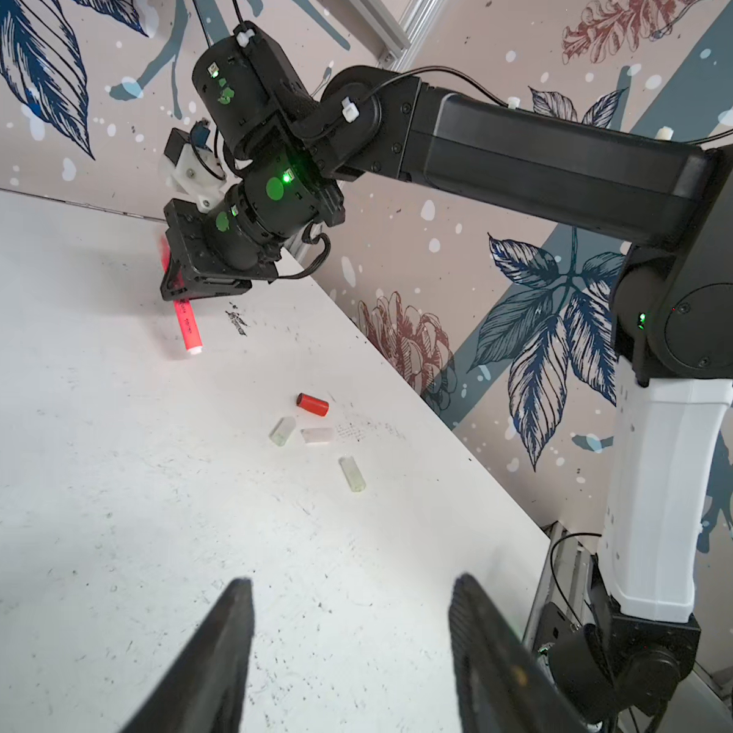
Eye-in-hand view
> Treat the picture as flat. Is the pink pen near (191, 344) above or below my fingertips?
In the picture, the pink pen near (191, 344) is above the fingertips.
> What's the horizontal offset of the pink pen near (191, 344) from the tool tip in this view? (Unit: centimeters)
I'd say 16.8 cm to the left.
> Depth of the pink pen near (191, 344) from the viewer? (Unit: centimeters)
It's 45.2 cm away.
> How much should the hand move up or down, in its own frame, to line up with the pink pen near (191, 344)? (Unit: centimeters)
Shift 10.3 cm down.
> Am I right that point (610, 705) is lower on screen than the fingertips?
Yes.
